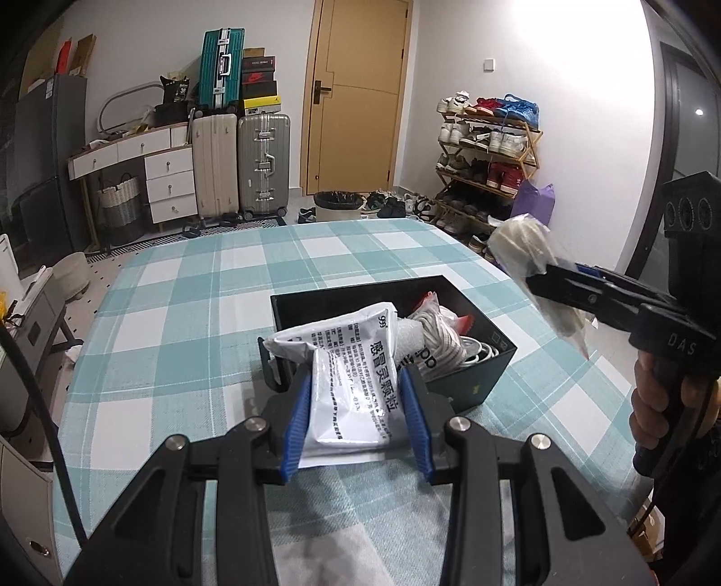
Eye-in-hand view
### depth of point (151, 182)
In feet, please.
It's 4.3 ft away.

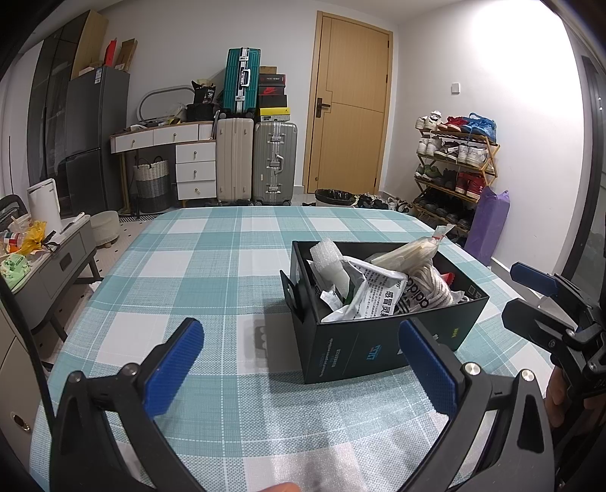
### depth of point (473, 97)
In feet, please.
It's 3.7 ft away.

